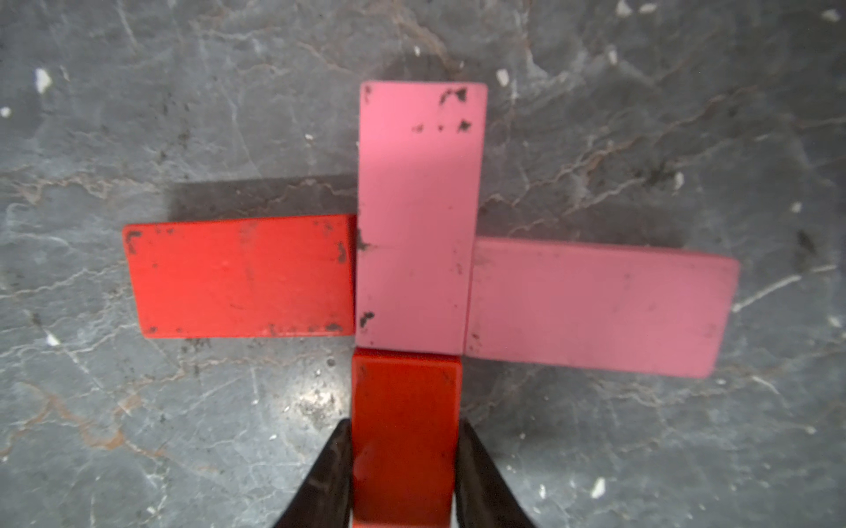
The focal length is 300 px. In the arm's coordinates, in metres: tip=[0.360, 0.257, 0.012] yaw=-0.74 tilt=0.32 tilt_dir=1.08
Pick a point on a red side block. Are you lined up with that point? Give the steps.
Red side block: pixel (243, 276)
Going straight down, the gripper lands at: (409, 433)
Gap right in the picture ≈ -0.043 m
Gap up in the picture ≈ 0.049 m
Picture right, in the arm's axes = (cos(yaw), sin(yaw)) = (cos(-0.74), sin(-0.74)) = (0.738, -0.674)
Picture up, in the arm's axes = (-sin(yaw), cos(yaw)) = (0.674, 0.738)
Move = gap right · picture right + gap up · picture up = -0.043 · (0.738, -0.674) + 0.049 · (0.674, 0.738) = (0.001, 0.065) m
Goal = tip + move = (0.360, 0.257) + (0.001, 0.065) = (0.361, 0.322) m
Length of the move = √(0.001² + 0.065²) = 0.065 m
Lined up (within 0.02 m)? 0.065 ≥ 0.02, so no
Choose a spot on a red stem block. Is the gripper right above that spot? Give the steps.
Red stem block: pixel (406, 412)
Going straight down, the gripper lands at: (409, 433)
Gap right in the picture ≈ 0.001 m
Gap up in the picture ≈ 0.017 m
Picture right, in the arm's axes = (cos(yaw), sin(yaw)) = (cos(-0.74), sin(-0.74)) = (0.738, -0.674)
Picture up, in the arm's axes = (-sin(yaw), cos(yaw)) = (0.674, 0.738)
Move = gap right · picture right + gap up · picture up = 0.001 · (0.738, -0.674) + 0.017 · (0.674, 0.738) = (0.012, 0.012) m
Goal = tip + move = (0.360, 0.257) + (0.012, 0.012) = (0.372, 0.269) m
Length of the move = √(0.012² + 0.012²) = 0.017 m
Lined up (within 0.02 m)? 0.017 < 0.02, so yes
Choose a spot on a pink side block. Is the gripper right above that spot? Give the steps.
Pink side block: pixel (595, 306)
Going straight down, the gripper lands at: (409, 433)
Gap right in the picture ≈ 0.047 m
Gap up in the picture ≈ 0.043 m
Picture right, in the arm's axes = (cos(yaw), sin(yaw)) = (cos(-0.74), sin(-0.74)) = (0.738, -0.674)
Picture up, in the arm's axes = (-sin(yaw), cos(yaw)) = (0.674, 0.738)
Move = gap right · picture right + gap up · picture up = 0.047 · (0.738, -0.674) + 0.043 · (0.674, 0.738) = (0.064, 0.000) m
Goal = tip + move = (0.360, 0.257) + (0.064, 0.000) = (0.424, 0.257) m
Length of the move = √(0.064² + 0.000²) = 0.064 m
Lined up (within 0.02 m)? 0.064 ≥ 0.02, so no
